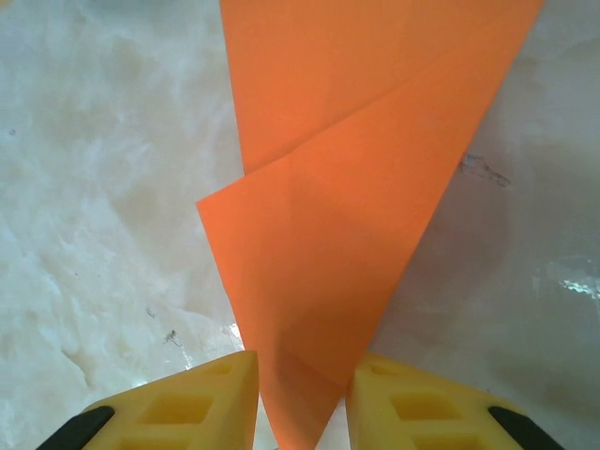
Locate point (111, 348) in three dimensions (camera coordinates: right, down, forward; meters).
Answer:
(-0.084, 0.053, 0.162)

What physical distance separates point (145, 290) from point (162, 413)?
9.3cm

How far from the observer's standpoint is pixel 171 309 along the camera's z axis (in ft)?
0.484

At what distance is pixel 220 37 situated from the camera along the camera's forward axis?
140 millimetres

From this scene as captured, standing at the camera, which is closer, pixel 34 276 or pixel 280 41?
pixel 280 41

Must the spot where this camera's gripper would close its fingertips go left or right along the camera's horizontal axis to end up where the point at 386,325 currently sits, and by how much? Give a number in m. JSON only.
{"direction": "right", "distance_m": 0.025}

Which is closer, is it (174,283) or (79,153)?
(174,283)

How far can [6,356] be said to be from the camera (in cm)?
19.6

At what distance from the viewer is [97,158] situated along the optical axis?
168 millimetres

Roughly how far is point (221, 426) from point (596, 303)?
0.302ft

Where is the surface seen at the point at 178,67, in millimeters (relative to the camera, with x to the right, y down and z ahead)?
(-49, -65, 148)

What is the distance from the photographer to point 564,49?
94mm

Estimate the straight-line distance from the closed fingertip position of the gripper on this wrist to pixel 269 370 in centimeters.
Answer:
1.4

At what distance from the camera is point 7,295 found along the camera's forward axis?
0.196m

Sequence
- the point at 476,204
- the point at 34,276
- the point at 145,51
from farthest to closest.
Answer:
the point at 34,276, the point at 145,51, the point at 476,204

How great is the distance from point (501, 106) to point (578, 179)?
27 mm

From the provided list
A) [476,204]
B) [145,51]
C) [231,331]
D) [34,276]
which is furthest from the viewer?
[34,276]

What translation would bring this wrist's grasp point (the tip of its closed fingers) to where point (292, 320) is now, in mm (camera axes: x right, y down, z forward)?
(-3, -11, 5)

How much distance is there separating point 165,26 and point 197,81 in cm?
3.1

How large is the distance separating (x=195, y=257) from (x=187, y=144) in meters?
0.045

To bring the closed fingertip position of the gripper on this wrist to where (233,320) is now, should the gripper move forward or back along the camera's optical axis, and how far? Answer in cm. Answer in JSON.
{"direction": "forward", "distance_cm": 4.1}

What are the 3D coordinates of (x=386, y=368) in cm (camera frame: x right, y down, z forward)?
(1.9, 3.0, 7.9)

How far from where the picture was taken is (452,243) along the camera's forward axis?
104mm

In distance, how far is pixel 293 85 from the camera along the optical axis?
103 mm

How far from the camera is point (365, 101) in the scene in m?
0.093

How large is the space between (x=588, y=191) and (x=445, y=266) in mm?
39

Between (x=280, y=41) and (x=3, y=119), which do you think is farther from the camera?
(x=3, y=119)
